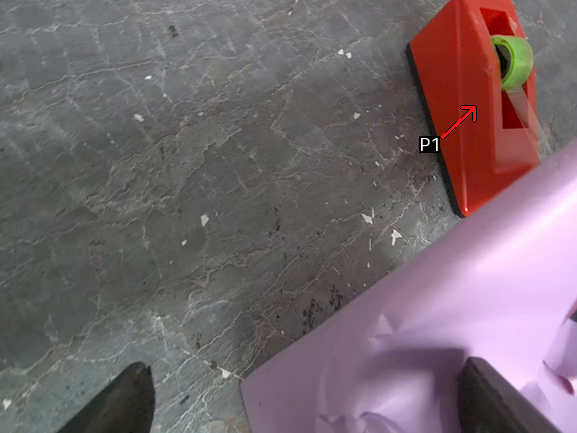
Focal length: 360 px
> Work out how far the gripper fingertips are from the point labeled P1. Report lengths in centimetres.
23.5
